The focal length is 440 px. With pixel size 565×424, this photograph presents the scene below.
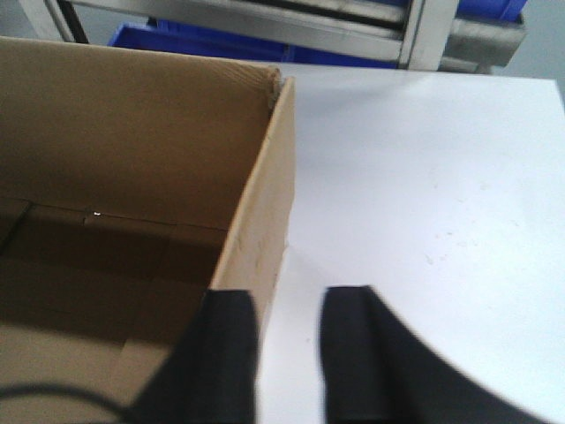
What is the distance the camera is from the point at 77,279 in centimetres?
48.5

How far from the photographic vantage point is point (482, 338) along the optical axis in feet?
1.488

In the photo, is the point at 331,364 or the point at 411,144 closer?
the point at 331,364

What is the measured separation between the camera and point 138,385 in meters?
0.416

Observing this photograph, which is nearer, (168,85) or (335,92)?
(168,85)

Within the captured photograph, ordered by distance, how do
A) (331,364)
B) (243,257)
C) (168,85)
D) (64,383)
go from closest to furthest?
(331,364) < (243,257) < (168,85) < (64,383)

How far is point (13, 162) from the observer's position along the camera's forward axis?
0.471 m

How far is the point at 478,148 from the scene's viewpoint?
0.604 m

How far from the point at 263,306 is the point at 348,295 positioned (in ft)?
0.954

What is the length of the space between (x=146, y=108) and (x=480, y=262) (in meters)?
0.392

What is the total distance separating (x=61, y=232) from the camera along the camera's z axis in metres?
0.519

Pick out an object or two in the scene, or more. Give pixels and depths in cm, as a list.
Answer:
- table (423,177): 57.7 cm
- steel upright post (423,31): 65.2 cm

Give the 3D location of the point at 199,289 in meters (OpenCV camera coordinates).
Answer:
(-0.087, 0.098, 0.469)

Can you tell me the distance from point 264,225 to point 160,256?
214 millimetres

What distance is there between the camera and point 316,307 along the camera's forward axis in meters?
0.477

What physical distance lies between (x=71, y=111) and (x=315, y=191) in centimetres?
29.5

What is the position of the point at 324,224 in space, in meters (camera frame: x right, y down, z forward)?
(0.051, 0.034, 0.537)

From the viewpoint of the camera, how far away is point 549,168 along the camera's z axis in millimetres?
581
